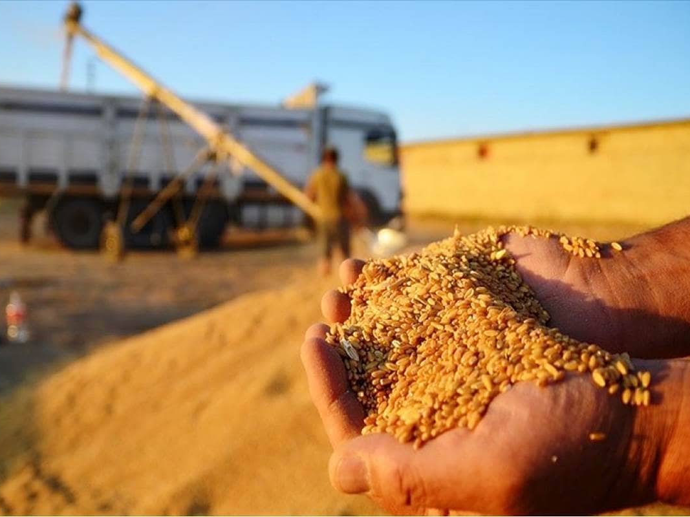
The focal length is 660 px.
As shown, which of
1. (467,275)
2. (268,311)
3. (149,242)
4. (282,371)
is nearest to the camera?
(467,275)

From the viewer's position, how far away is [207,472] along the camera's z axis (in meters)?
3.40

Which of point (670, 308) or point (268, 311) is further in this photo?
point (268, 311)

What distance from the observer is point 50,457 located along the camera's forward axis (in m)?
4.19

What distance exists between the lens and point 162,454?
3805 mm

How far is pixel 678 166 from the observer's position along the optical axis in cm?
1795

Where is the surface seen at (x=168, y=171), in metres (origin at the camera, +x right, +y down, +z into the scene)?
(-4.06, -2.00, 15.18)

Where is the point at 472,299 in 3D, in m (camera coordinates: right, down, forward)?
(0.41, 0.13, 2.12)

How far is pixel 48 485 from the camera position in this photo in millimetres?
3813

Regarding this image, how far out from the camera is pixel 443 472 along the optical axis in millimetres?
1513

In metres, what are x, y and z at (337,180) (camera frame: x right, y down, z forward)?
(-0.10, -1.03, 8.77)

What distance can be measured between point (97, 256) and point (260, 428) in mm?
11931

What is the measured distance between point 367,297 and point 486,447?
0.97 meters

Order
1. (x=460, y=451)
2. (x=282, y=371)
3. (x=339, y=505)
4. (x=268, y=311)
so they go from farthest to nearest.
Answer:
1. (x=268, y=311)
2. (x=282, y=371)
3. (x=339, y=505)
4. (x=460, y=451)

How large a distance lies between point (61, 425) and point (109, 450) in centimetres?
76

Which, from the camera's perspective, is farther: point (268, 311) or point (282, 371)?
point (268, 311)

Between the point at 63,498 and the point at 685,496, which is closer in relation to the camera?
the point at 685,496

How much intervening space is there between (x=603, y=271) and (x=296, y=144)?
14.4 m

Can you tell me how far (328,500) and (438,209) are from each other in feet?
83.8

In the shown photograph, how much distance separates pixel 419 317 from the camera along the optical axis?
2200 millimetres

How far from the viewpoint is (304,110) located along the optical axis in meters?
16.3

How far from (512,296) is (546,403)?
74 centimetres

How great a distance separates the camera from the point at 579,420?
4.96 feet
